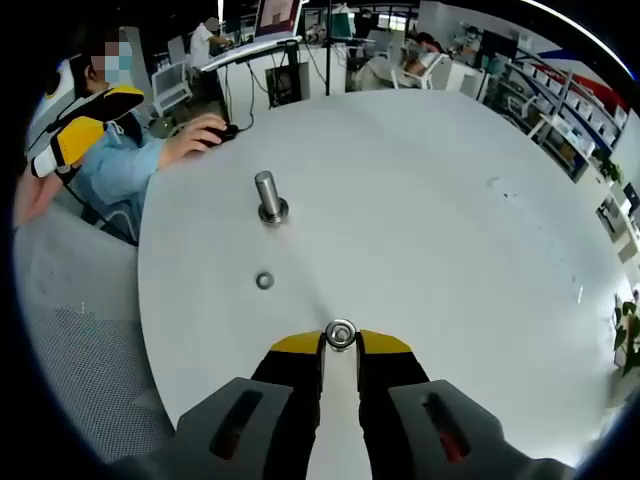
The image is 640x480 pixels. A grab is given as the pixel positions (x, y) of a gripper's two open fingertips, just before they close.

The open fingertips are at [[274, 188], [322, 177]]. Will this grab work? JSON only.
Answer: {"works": false, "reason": "finger_hits_object"}

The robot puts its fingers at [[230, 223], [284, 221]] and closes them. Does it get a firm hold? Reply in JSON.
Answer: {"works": false, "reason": "misses"}

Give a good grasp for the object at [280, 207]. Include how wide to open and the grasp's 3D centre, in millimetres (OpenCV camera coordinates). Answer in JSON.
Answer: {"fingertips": [[251, 199], [288, 195]], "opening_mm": 42, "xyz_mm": [-70, -45, 219]}

